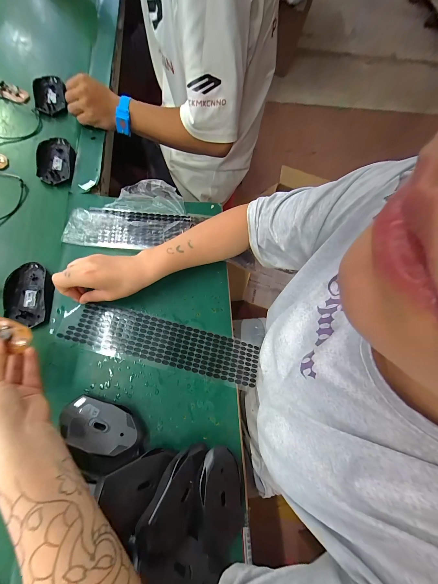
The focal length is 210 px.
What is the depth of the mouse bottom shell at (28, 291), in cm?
35.4
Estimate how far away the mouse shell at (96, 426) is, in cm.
29.8
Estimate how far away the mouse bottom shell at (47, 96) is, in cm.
48.5
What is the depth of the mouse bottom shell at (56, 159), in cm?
43.3
